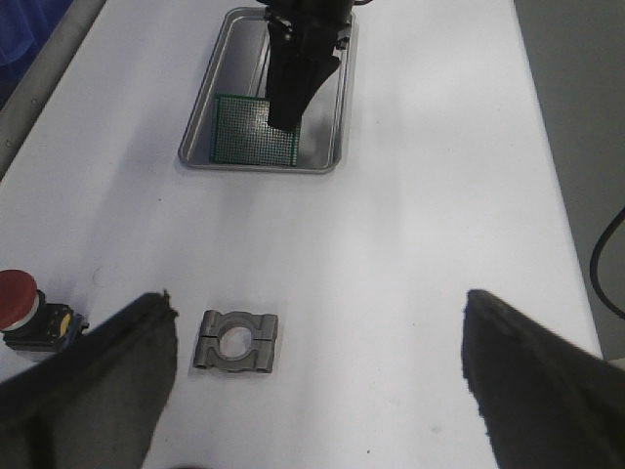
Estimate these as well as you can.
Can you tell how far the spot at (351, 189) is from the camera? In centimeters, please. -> 40.3 centimeters
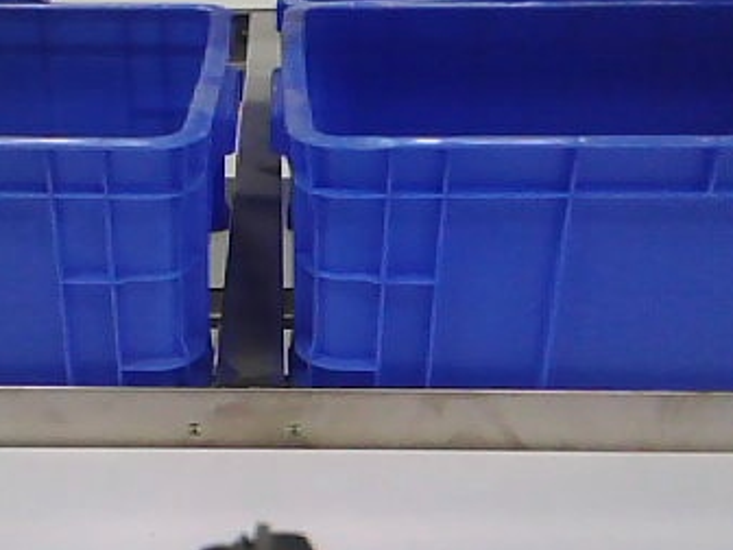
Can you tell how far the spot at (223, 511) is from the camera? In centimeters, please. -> 51.6 centimeters
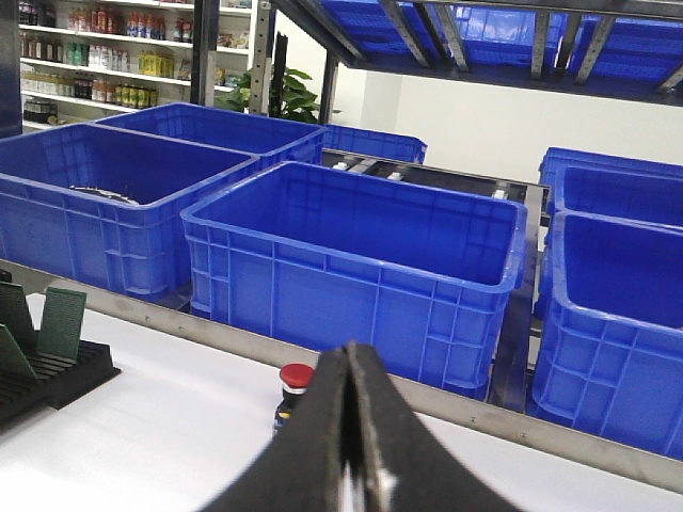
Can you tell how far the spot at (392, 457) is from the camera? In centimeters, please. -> 7.3 centimeters
